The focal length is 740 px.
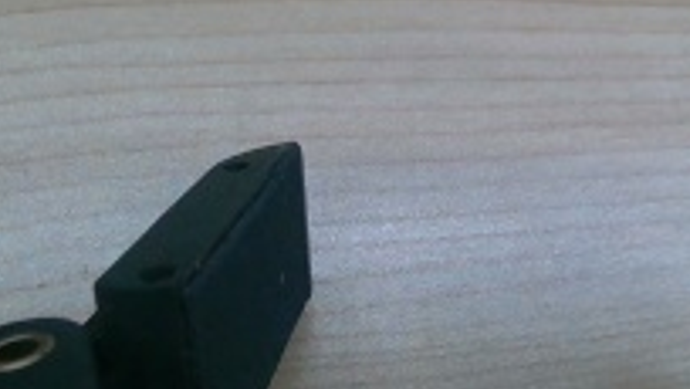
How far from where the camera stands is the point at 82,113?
13.0cm

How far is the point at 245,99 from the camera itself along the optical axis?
0.133 m

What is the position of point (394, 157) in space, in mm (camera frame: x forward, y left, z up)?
(129, -9, 7)

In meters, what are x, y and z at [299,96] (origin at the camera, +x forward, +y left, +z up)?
(0.134, 0.008, 0.018)

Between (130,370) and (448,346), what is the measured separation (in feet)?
0.186

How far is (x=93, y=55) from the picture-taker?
0.135m

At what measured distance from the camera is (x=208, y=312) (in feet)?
0.233

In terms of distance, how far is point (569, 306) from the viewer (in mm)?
118

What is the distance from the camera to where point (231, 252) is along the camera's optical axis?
0.076 m

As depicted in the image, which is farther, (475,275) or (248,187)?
(475,275)

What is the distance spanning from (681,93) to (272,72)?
0.263 ft

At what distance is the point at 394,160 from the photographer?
0.129m

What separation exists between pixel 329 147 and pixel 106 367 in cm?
6.6

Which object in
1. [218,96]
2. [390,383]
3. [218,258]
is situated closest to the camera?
[218,258]

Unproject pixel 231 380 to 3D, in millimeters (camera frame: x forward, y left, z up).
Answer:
(76, 11, -18)

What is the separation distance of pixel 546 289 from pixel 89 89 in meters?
0.084

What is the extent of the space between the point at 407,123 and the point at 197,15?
0.044 m

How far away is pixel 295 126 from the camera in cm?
13.1

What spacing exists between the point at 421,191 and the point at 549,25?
1.87 inches

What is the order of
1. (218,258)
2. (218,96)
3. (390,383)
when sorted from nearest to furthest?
(218,258) → (390,383) → (218,96)

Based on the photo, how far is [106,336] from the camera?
0.070 metres

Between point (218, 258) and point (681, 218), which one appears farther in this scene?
point (681, 218)

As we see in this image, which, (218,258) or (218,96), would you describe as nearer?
(218,258)
